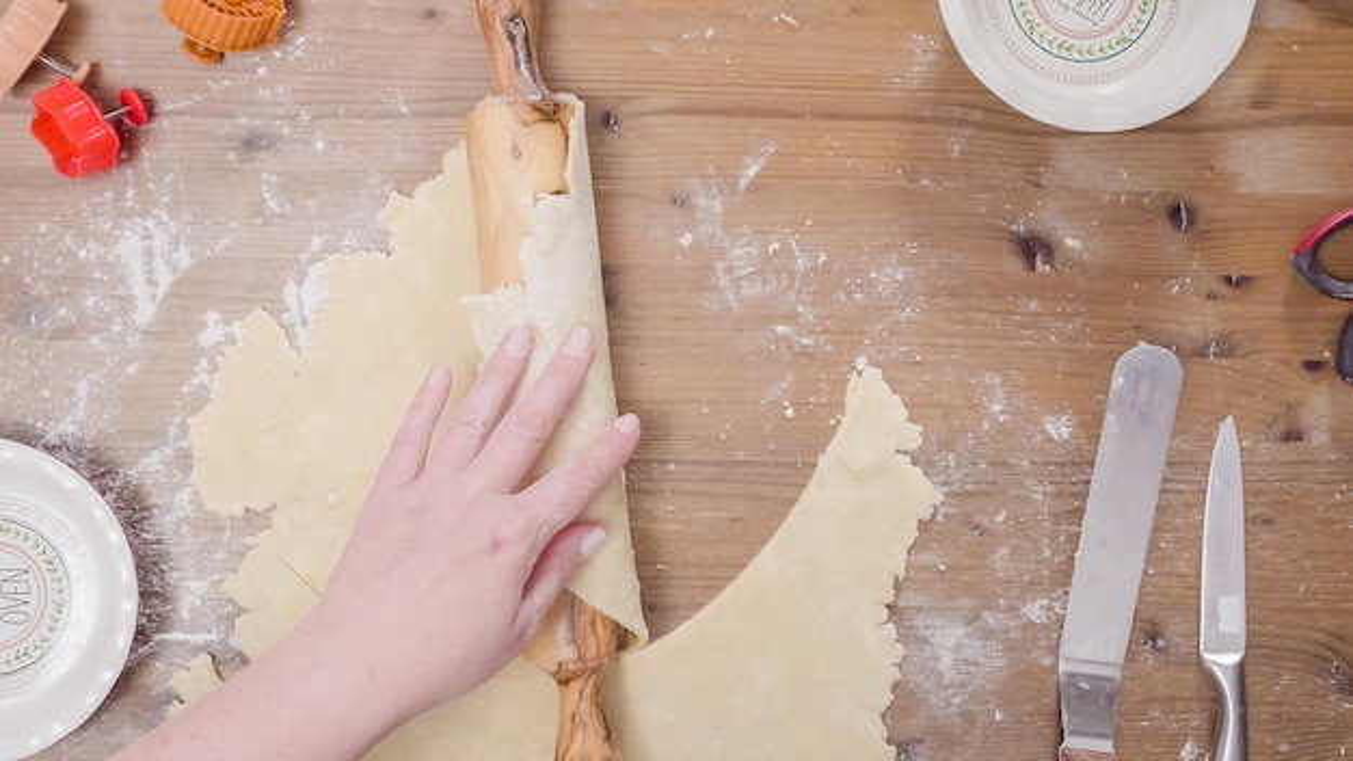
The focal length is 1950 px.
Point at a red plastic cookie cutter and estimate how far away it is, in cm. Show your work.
Position in the image: (81, 128)
Edge pixels: (29, 126), (143, 124)
Size in the image = √((143 − 29)² + (126 − 124)²) = 114 px
True size ≈ 5.8 cm
Distance = focal length × true size ÷ size in the image = 1950 × 5.8 ÷ 114 = 99.2 cm
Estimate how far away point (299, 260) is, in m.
1.024
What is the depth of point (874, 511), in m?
1.029
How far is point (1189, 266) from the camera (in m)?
1.035
